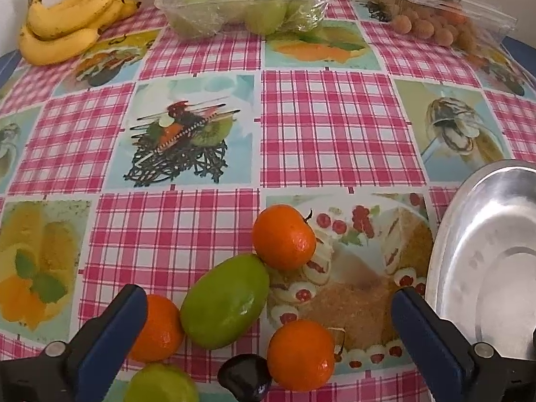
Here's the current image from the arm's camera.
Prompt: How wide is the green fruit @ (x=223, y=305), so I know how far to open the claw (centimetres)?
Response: Approx. 3.4 cm.

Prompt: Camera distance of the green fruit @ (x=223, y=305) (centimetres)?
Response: Approx. 13.2 cm.

